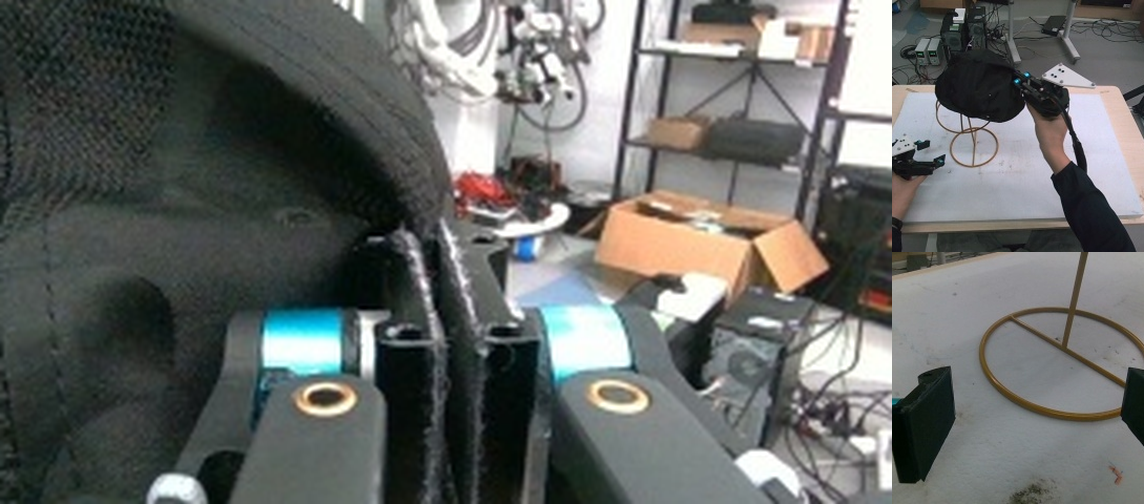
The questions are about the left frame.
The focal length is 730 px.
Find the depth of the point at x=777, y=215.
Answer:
About 277.7 cm.
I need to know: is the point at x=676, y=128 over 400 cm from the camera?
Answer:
No.
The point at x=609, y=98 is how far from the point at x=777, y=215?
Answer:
About 83.0 cm.
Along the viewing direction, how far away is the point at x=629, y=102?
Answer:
About 309.9 cm.
